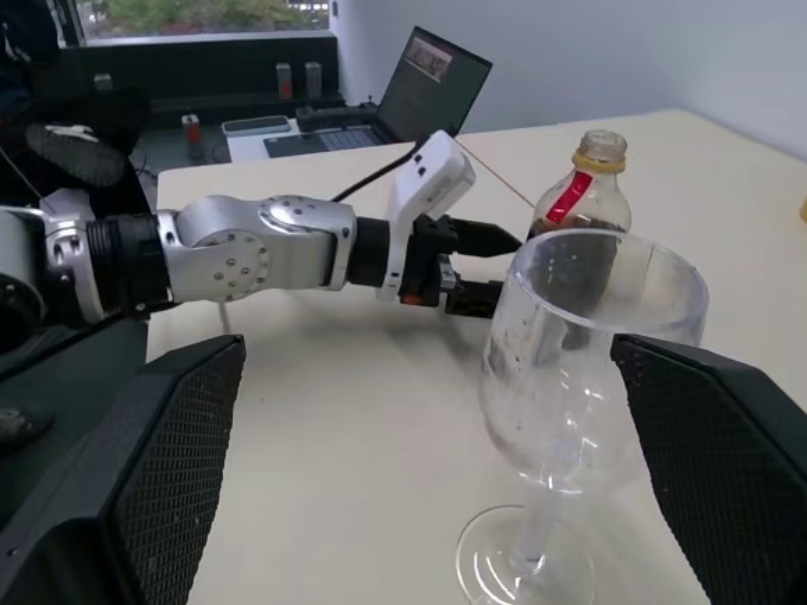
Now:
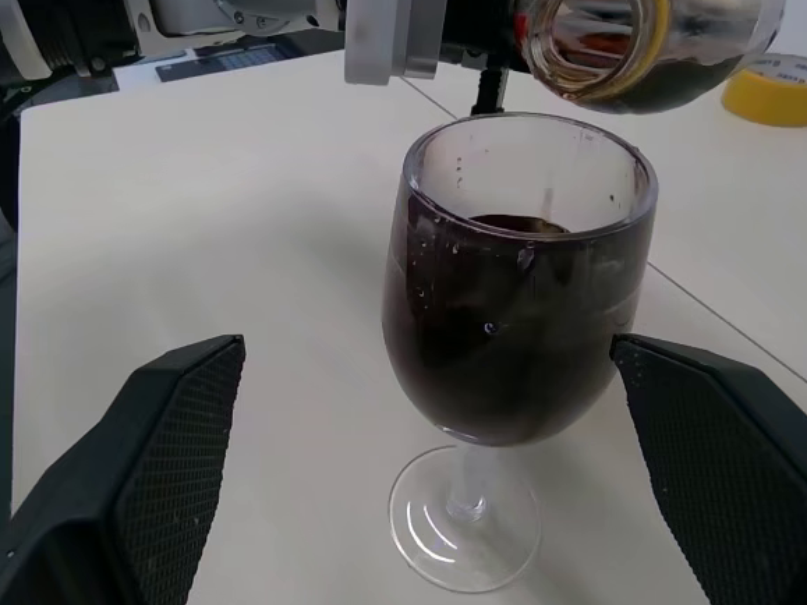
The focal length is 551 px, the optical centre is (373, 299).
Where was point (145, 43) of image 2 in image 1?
moved
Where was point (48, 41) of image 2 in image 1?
moved
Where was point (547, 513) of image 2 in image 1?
[601, 577]
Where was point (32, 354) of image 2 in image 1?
hidden
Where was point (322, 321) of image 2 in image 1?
[404, 381]
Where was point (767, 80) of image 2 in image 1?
out of view
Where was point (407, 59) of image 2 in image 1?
moved
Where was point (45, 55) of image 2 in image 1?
moved
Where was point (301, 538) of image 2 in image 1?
[378, 568]
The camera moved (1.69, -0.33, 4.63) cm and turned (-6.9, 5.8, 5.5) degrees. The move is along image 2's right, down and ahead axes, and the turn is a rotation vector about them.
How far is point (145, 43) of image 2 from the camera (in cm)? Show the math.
In image 1: it moved, so can't triangulate
Depth ≈ 23.3 cm
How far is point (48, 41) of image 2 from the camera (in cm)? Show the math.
In image 1: it moved, so can't triangulate
Depth ≈ 22.1 cm
